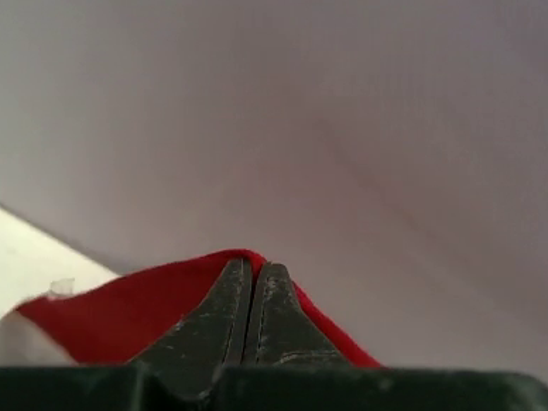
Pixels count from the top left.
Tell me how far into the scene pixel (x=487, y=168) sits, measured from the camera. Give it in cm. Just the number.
48.3
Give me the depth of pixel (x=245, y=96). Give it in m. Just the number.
0.480
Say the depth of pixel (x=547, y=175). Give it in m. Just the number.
0.472
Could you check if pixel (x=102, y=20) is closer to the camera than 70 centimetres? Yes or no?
yes
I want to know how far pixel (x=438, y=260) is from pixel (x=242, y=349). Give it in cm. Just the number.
52.7
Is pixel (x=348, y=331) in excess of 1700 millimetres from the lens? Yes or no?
no
